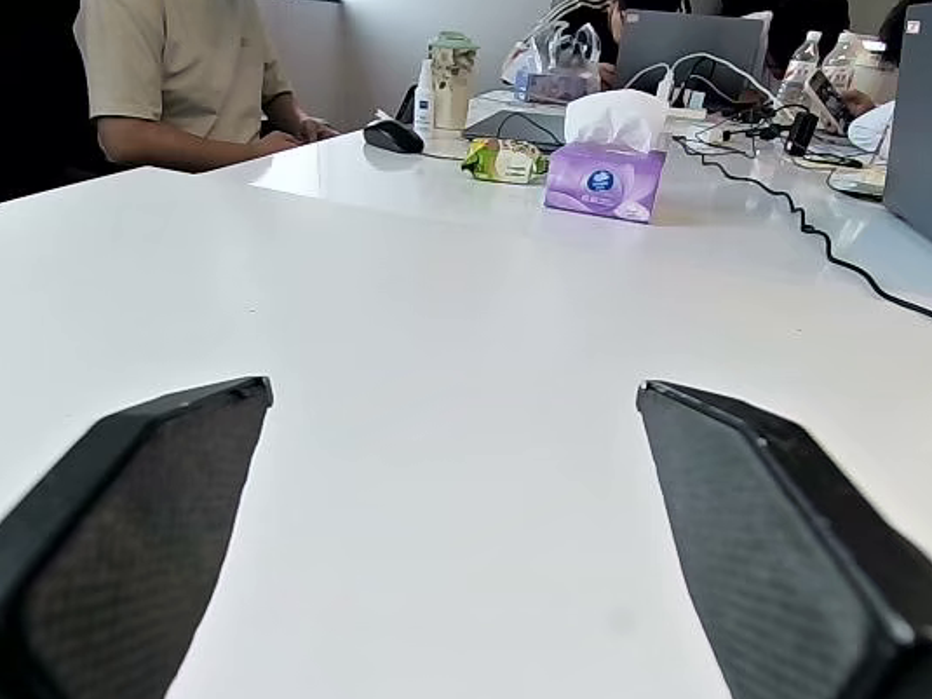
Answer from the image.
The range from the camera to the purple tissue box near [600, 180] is 22.3 inches.
